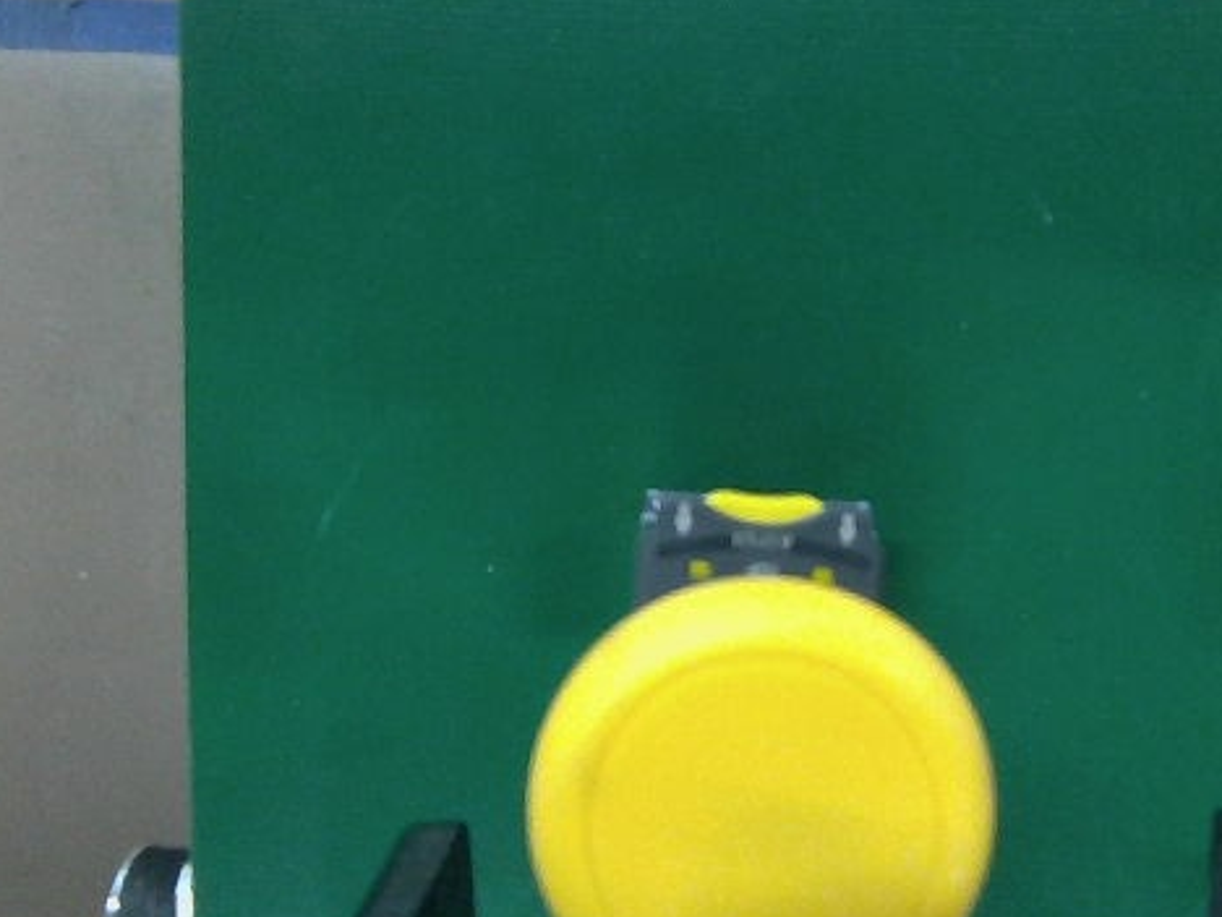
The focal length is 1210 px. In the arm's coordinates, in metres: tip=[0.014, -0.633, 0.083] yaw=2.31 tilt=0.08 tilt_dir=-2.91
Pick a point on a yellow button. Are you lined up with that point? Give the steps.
Yellow button: pixel (758, 800)
Spot straight below the gripper: (833, 842)
Offset right in the image: about -0.011 m
Offset up in the image: about 0.018 m
Image right, in the arm's axes = (cos(yaw), sin(yaw)) = (cos(2.31), sin(2.31)) = (-0.674, 0.739)
Image up, in the arm's axes = (-sin(yaw), cos(yaw)) = (-0.739, -0.674)
Move = offset right * image right + offset up * image up = -0.011 * (-0.674, 0.739) + 0.018 * (-0.739, -0.674) = (-0.006, -0.020) m
Target = tip + move = (0.014, -0.633) + (-0.006, -0.020) = (0.008, -0.653) m
Length of the move = sqrt((-0.006)^2 + (-0.020)^2) = 0.021 m
Lined up (within 0.02 m)? 0.021 >= 0.02, so no
